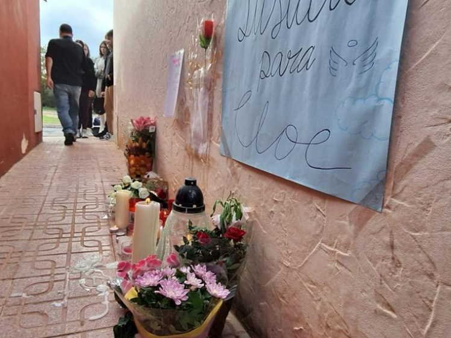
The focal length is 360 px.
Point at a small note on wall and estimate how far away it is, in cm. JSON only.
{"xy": [172, 83], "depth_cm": 168.6}
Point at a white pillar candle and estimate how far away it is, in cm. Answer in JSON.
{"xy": [145, 229], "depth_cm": 113.1}
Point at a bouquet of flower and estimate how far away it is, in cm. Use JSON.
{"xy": [168, 304], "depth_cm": 69.6}
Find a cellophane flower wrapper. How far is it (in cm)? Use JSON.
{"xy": [168, 327], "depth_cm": 71.9}
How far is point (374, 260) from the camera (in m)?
0.598
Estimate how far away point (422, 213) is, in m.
0.526
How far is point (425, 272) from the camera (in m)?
0.524
